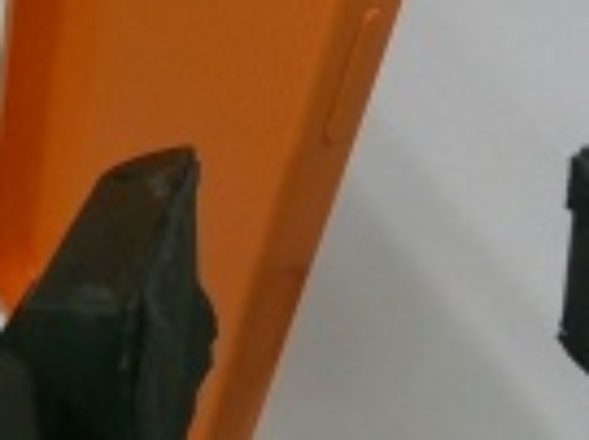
farther object (the surface at <512, 193> | the surface at <255, 45>): surface at <512, 193>
which farther the surface at <386, 298> vs the surface at <115, 420>: surface at <386, 298>
distance camera to the surface at <390, 237> (m): 0.266
the surface at <438, 115> z-depth (m): 0.294
the surface at <490, 233> depth estimate (m): 0.272
